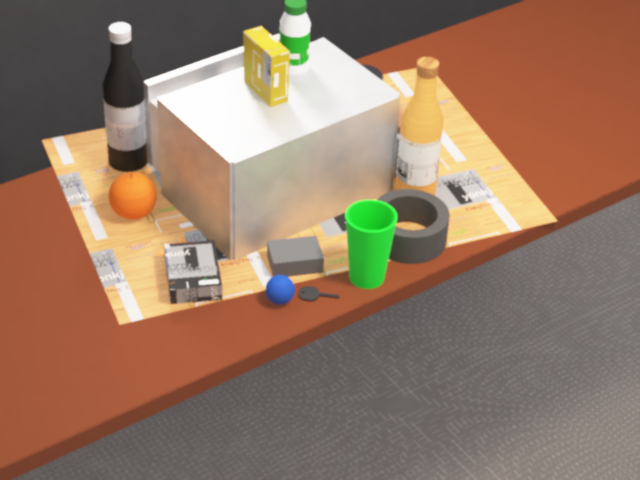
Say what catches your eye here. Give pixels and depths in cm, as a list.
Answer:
- bottle (421, 132): 198.0 cm
- ball (280, 289): 186.6 cm

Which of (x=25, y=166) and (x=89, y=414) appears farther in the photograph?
(x=25, y=166)

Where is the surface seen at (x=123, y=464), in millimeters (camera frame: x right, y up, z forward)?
(-398, -455, 2856)

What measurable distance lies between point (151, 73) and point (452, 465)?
1.02 meters

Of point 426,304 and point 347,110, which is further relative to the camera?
point 426,304

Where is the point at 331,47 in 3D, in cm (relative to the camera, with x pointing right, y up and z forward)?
(1.7, 28.4, 207.9)

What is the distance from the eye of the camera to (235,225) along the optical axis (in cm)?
192.0

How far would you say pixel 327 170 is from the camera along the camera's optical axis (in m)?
1.98

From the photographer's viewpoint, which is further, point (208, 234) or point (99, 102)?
point (99, 102)

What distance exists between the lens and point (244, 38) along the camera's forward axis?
195.3 cm

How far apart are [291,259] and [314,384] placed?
116.2cm

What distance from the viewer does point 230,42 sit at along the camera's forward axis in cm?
256.2

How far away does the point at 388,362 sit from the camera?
3.11 metres

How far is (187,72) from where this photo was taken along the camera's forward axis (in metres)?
2.04

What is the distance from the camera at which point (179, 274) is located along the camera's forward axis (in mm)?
1891

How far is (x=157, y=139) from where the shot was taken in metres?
2.05

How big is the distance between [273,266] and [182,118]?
0.779ft

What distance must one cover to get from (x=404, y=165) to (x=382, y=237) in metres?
0.20
